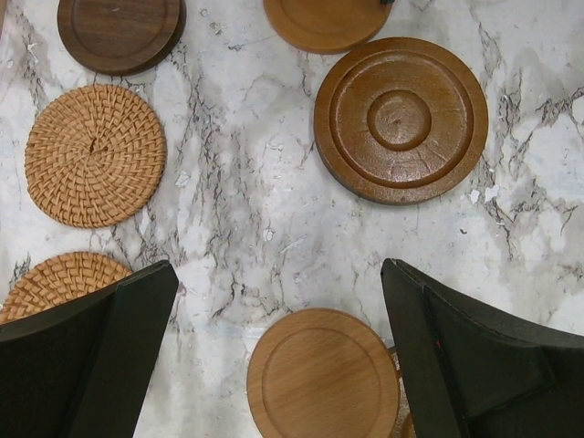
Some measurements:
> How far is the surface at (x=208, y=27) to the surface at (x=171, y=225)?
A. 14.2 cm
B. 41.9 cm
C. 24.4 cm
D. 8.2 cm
A
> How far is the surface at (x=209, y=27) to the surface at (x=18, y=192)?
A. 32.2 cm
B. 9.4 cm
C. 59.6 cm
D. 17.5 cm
D
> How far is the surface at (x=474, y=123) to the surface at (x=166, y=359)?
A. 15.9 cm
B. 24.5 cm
B
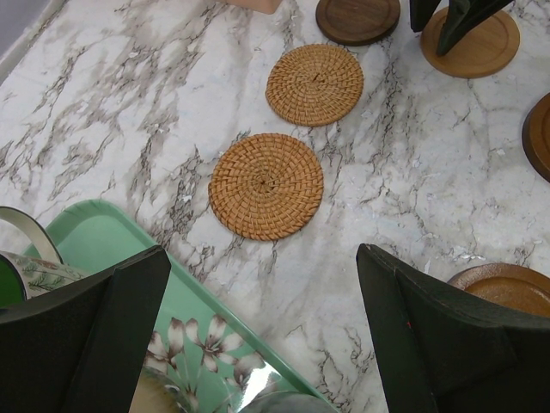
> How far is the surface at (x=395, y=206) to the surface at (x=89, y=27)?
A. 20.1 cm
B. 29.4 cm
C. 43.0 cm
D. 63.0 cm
C
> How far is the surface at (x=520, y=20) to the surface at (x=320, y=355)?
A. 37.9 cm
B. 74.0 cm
A
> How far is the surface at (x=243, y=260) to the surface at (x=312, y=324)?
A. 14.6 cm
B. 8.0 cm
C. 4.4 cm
B
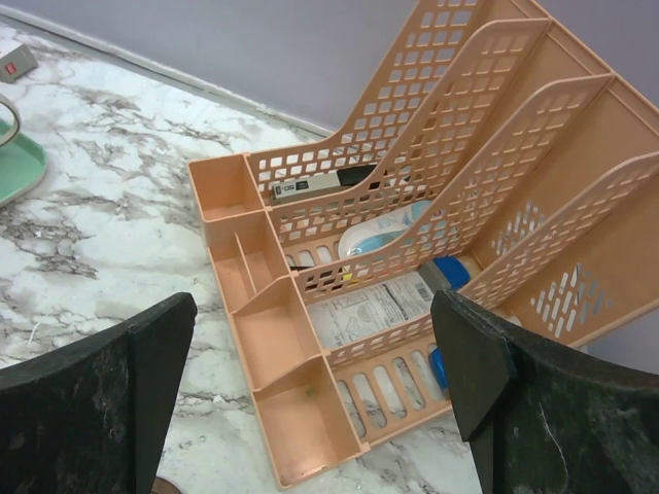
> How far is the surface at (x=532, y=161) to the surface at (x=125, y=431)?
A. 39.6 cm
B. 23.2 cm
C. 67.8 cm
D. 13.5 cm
A
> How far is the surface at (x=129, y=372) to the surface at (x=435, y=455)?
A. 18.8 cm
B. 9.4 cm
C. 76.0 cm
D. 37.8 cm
D
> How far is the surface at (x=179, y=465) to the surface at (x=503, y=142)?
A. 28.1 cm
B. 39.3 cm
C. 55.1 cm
B
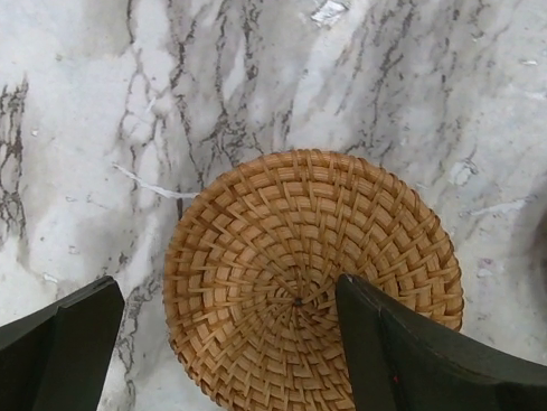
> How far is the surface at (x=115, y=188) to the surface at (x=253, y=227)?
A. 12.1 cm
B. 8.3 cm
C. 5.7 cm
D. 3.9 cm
C
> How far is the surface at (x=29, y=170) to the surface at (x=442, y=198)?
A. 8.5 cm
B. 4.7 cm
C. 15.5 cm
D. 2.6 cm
C
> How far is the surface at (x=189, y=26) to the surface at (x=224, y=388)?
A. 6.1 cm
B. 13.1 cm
B
